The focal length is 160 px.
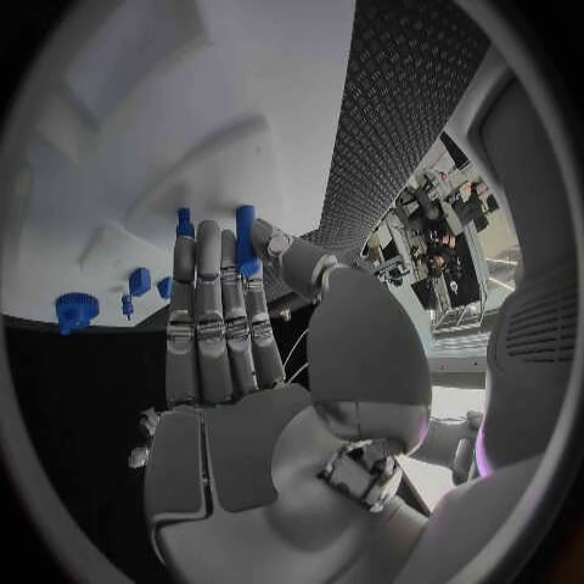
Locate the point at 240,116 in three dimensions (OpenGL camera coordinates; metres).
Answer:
(-0.025, 0.073, -0.065)

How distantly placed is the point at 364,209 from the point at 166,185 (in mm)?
260

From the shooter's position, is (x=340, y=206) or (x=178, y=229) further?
(x=340, y=206)

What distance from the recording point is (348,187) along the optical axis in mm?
169

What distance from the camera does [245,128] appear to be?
0.072 m

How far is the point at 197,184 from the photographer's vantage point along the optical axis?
0.088 meters

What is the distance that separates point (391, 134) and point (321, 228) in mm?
147

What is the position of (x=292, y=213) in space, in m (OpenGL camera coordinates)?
(0.006, 0.067, -0.169)

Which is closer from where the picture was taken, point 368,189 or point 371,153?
point 371,153

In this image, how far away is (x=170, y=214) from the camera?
0.315ft

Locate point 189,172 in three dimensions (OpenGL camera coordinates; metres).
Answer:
(-0.059, 0.057, -0.077)

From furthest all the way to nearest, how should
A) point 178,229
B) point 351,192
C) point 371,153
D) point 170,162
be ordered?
point 351,192 → point 371,153 → point 178,229 → point 170,162

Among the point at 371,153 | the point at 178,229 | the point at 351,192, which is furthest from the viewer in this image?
the point at 351,192

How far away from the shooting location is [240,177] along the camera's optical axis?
0.328 ft

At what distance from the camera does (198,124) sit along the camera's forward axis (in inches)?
2.29

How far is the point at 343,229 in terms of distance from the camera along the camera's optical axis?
0.279 m

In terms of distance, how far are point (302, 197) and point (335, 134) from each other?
2.45 inches

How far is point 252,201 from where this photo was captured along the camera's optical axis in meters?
0.126

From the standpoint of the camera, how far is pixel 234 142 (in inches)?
3.00

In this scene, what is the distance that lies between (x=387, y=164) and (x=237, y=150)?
168mm

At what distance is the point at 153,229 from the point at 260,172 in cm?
9.0

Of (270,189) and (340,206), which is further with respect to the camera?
(340,206)
